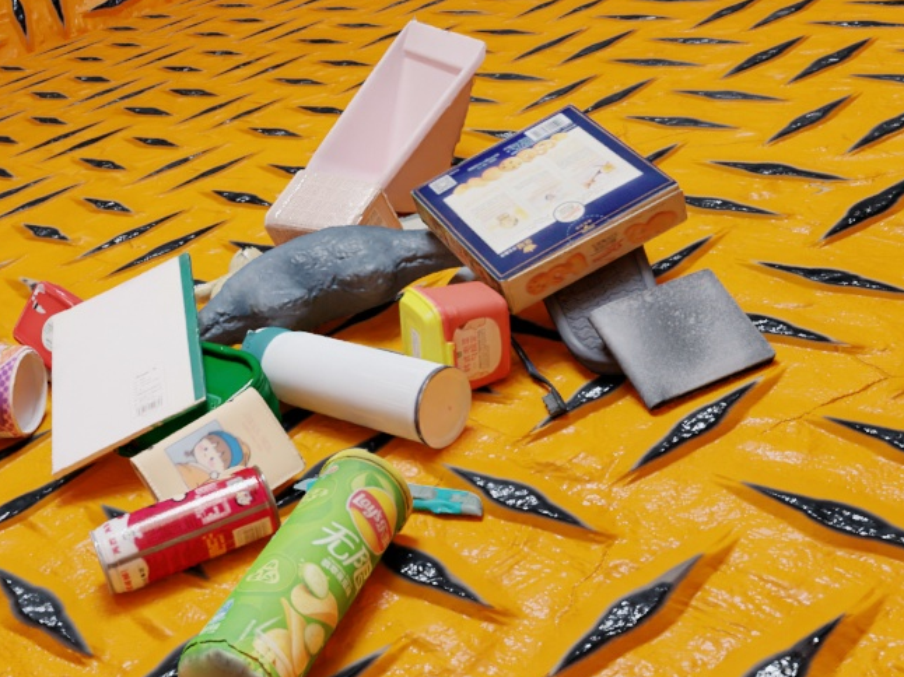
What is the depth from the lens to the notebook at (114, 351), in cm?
113.3
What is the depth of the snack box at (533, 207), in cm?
115.6
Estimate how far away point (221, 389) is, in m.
1.060
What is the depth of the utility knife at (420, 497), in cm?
96.4
